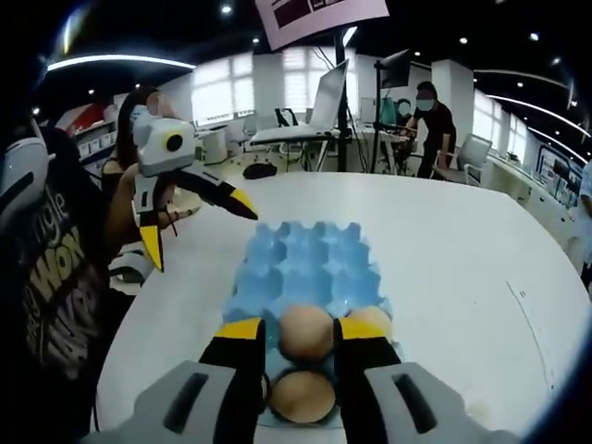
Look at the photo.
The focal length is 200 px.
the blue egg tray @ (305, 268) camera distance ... 19.9 centimetres
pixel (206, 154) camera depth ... 328.9 centimetres
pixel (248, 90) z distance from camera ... 325.0 centimetres
